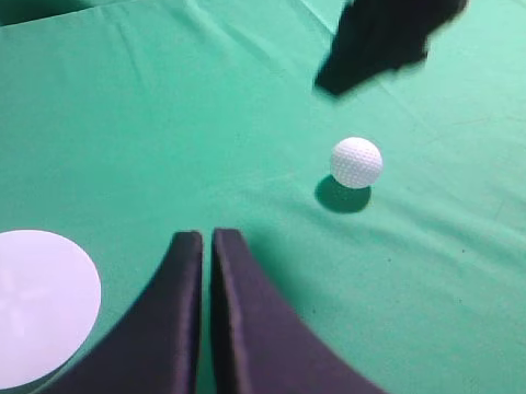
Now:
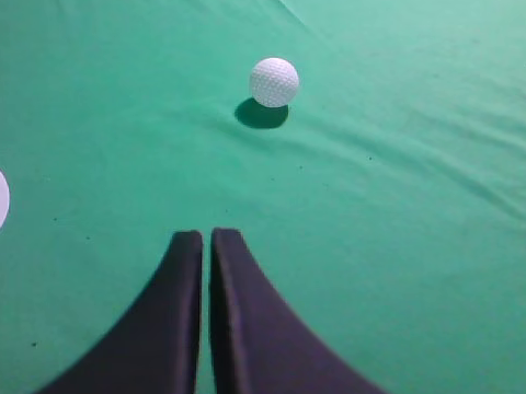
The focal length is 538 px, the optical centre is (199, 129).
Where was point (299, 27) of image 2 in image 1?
[378, 90]
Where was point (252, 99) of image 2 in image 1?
[331, 176]
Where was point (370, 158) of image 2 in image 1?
[463, 250]
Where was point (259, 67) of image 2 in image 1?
[339, 149]
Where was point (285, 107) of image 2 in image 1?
[367, 188]
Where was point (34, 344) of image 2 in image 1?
out of view
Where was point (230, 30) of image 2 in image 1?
[306, 93]
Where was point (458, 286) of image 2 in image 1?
out of view
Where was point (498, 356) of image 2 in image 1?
out of view
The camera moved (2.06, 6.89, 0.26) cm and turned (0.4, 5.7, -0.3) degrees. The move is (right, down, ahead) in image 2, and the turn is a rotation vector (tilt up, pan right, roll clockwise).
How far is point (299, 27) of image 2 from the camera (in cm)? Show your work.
In image 1: (378, 90)
Lens distortion: small
Corrected for the turn = (378, 90) rotated by (-0.4, -5.7, 0.3) degrees = (320, 96)
Disparity in y = 96 - 27 = 69 px
Pixels from centre = 96 - 129 = -33 px
Depth = (focal length · move down - pixels from centre · move ahead) / disparity = (538 · 6.89 - (-33) · 0.26) / 69 = (3706.82 - (-8.58)) / 69 = 3715.4 / 69 = 53.8 cm
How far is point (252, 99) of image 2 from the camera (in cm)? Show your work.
In image 1: (331, 176)
Lens distortion: small
Corrected for the turn = (331, 176) rotated by (-0.4, -5.7, 0.3) degrees = (275, 179)
Disparity in y = 179 - 99 = 80 px
Pixels from centre = 179 - 129 = 50 px
Depth = (focal length · move down - pixels from centre · move ahead) / disparity = (538 · 6.89 - 50 · 0.26) / 80 = (3706.82 - 13) / 80 = 3693.82 / 80 = 46.2 cm
